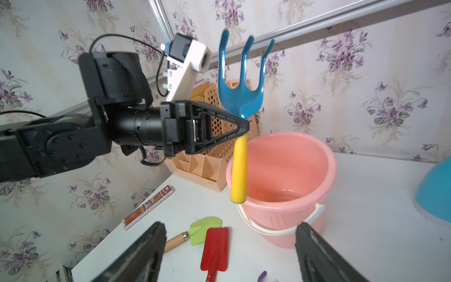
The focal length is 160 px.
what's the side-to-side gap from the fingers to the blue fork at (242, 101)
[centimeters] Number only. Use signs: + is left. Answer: -2.0
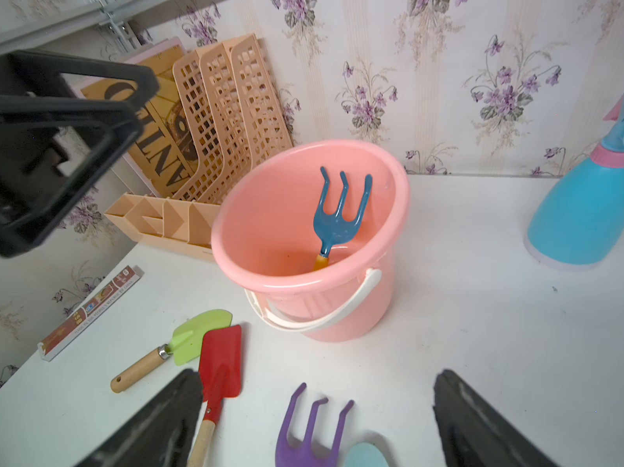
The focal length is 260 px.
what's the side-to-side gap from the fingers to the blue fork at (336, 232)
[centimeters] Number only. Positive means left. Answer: -3.3
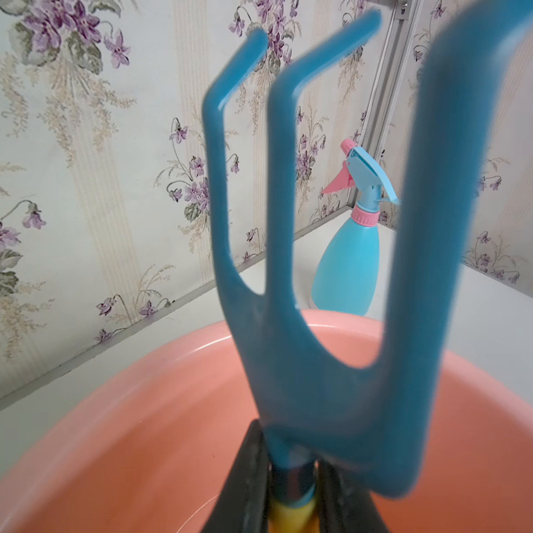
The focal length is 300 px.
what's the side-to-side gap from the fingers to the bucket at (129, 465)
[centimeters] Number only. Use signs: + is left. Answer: +6.4
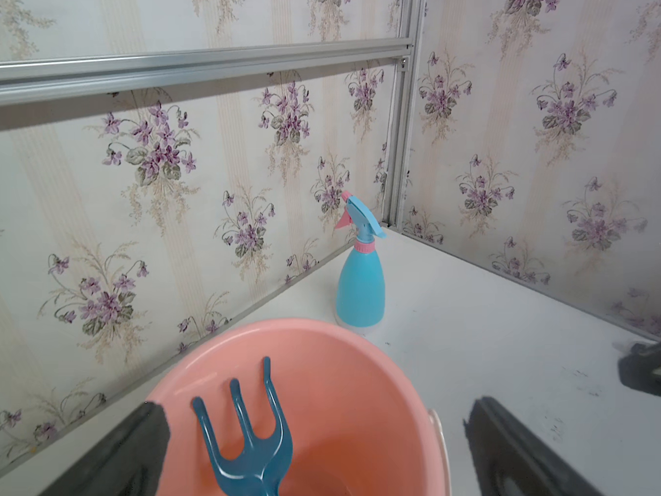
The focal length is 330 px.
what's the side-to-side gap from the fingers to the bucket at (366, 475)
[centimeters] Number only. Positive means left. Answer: -4.5
